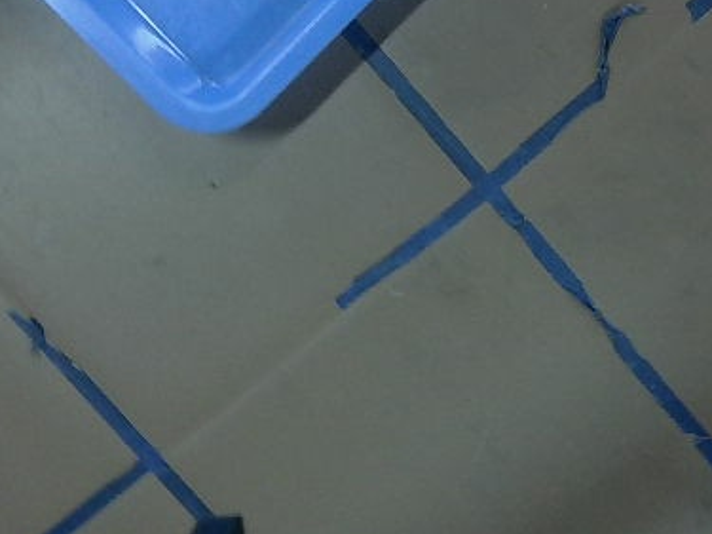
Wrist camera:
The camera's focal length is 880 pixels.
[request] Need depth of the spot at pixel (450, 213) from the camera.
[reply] 18.0 inches
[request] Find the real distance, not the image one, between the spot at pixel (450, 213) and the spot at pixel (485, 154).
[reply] 1.4 inches
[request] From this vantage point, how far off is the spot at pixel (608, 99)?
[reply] 17.1 inches
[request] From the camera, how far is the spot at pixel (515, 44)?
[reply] 17.1 inches
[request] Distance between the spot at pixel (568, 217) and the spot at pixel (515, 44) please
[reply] 3.7 inches
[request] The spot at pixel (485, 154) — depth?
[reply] 17.7 inches
